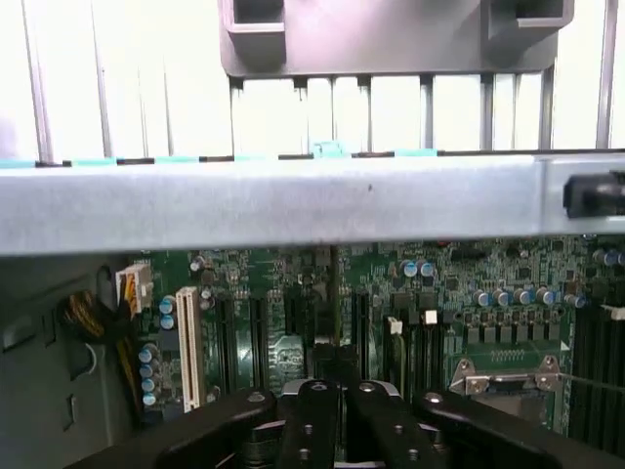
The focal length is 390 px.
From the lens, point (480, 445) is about 3 in away.
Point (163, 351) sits 9 in from the camera.
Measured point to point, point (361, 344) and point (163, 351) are 5 in apart.
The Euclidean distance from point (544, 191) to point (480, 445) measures 2 in.
